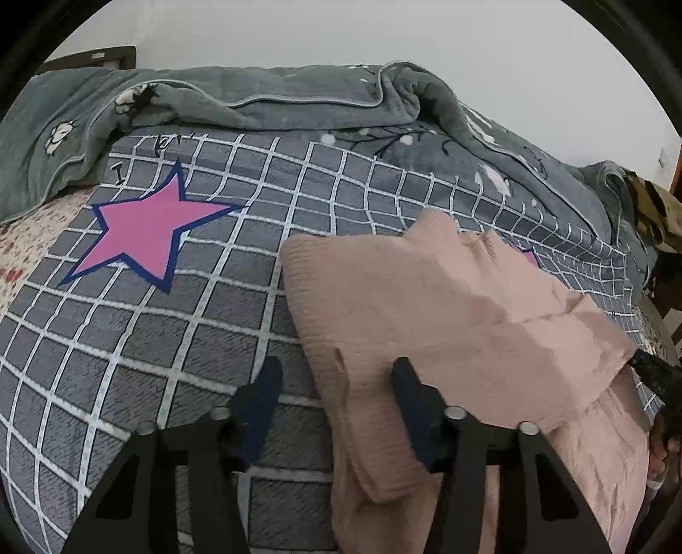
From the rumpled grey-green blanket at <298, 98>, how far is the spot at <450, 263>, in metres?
0.290m.
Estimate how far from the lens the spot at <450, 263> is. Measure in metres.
0.227m.
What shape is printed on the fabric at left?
A star
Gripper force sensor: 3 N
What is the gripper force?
3 N
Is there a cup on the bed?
No, there isn't
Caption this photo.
A robot gripper reaches toward a pink knitted garment on a checked bed cover.
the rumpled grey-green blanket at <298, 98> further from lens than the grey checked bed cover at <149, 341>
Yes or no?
Yes.
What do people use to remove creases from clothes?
An iron
